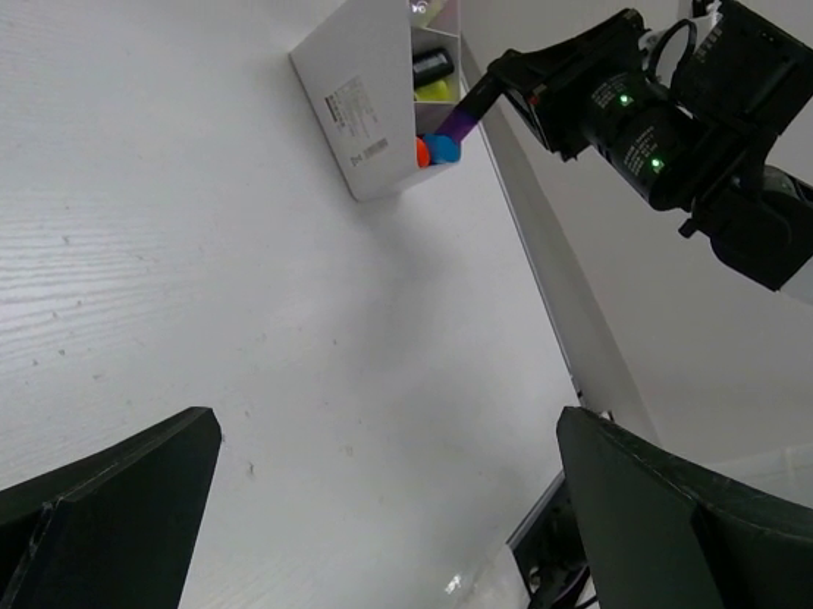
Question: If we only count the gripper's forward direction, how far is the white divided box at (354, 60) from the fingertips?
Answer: about 39.5 centimeters

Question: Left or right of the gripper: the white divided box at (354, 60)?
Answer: left

